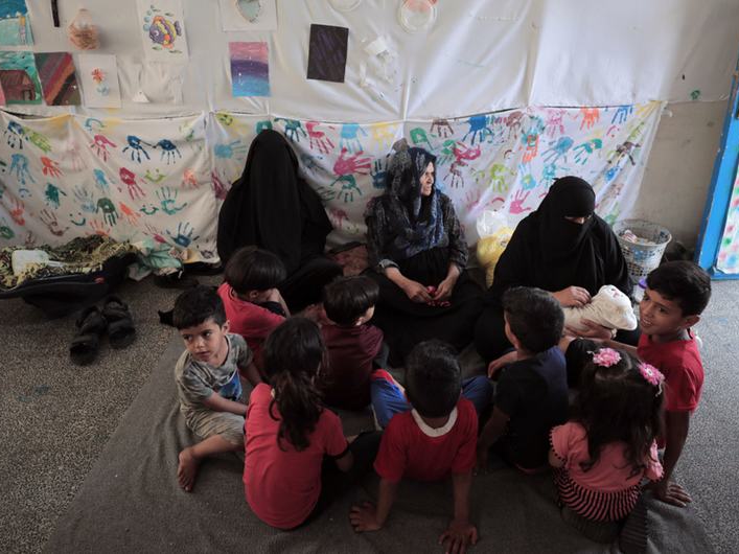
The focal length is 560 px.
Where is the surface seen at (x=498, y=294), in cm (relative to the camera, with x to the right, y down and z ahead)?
(61, 8, 263)

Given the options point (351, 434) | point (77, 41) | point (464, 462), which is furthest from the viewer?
point (77, 41)

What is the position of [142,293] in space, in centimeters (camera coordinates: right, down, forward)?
(-126, 9, 319)

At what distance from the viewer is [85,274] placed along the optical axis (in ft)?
9.65

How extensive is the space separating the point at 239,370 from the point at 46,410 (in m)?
0.85

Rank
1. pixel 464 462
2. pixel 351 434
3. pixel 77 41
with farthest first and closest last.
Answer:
pixel 77 41 > pixel 351 434 > pixel 464 462

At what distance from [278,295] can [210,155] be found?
1030 millimetres

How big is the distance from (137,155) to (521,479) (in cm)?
256

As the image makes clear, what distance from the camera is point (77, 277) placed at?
2899 mm

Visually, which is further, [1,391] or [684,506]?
[1,391]

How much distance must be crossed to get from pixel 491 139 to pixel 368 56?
0.80 meters

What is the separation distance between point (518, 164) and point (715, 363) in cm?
141

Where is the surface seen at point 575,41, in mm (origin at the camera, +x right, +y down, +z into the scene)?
(1074, -1226, 2905)

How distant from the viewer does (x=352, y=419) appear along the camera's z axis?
221 cm

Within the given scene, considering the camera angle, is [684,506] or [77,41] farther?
[77,41]

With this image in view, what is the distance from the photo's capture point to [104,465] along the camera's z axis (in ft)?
6.60

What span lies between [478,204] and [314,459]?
6.74 ft

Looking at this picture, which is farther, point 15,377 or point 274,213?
point 274,213

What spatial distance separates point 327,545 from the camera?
1691 mm

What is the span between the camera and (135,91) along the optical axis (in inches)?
119

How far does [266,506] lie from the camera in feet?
5.44

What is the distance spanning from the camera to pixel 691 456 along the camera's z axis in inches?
79.9

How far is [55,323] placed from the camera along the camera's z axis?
289 centimetres
